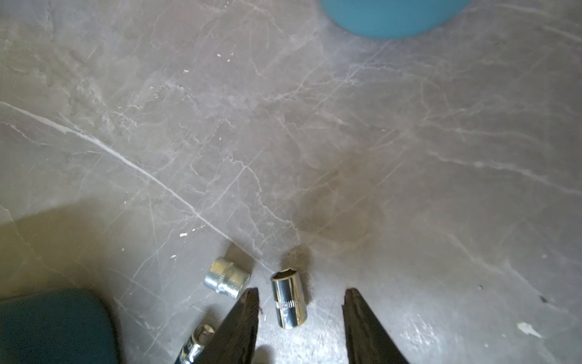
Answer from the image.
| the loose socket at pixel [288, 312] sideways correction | left 0.004 m |
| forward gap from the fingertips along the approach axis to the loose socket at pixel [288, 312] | 0.011 m |
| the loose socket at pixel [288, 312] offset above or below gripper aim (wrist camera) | down 0.026 m |
